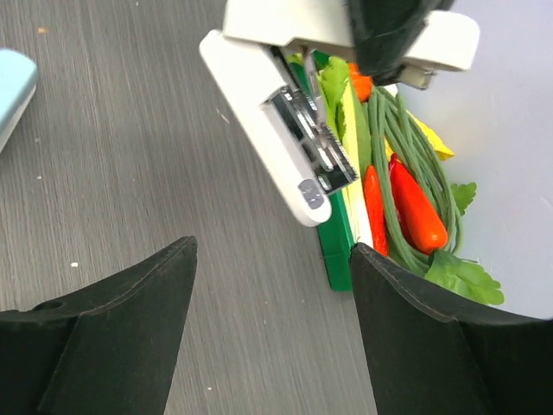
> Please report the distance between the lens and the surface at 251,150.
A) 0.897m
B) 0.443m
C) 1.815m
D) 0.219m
B
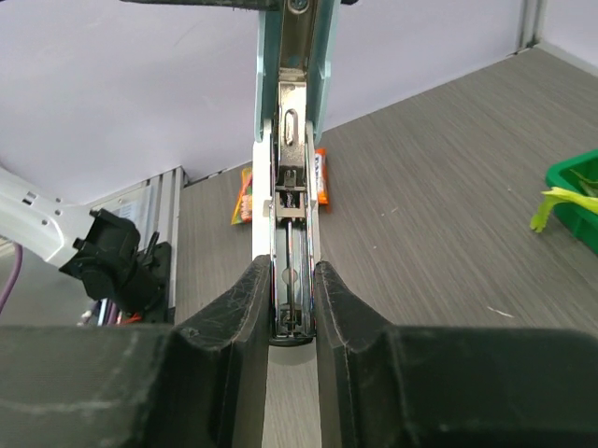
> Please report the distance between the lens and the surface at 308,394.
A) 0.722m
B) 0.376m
B
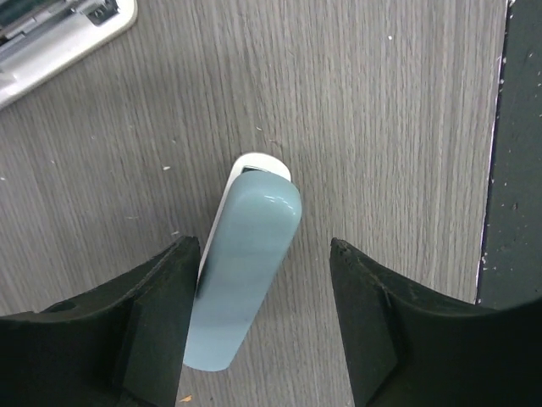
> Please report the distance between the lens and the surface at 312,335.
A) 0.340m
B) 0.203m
B
